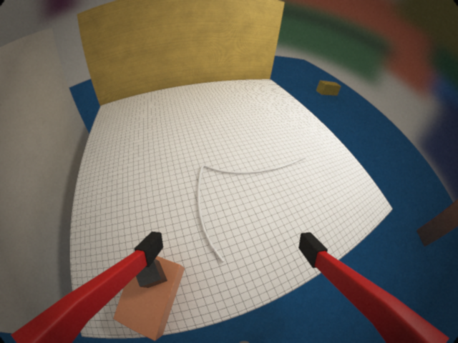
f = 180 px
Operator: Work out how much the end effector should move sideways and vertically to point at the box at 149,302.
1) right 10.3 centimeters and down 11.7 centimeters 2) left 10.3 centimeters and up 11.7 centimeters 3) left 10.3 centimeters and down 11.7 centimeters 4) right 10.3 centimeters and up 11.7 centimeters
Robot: 3) left 10.3 centimeters and down 11.7 centimeters
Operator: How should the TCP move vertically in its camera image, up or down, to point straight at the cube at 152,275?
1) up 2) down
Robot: 2) down
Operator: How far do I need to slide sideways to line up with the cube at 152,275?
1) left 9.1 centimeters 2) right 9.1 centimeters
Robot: 1) left 9.1 centimeters
